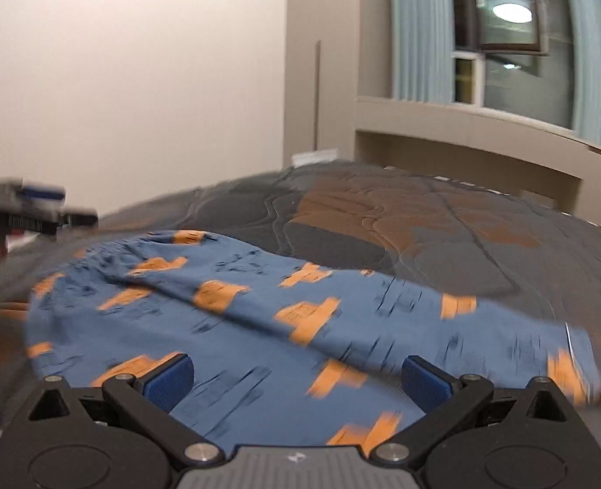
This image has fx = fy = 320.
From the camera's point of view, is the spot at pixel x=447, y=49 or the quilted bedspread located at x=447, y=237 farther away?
spot at pixel x=447, y=49

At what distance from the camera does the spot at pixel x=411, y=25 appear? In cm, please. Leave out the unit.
186.1

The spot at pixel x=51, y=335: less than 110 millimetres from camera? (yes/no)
no

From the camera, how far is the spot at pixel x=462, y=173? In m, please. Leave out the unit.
1.922

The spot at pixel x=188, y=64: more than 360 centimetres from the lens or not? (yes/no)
no

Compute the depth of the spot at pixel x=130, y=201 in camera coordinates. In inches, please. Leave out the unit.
59.1

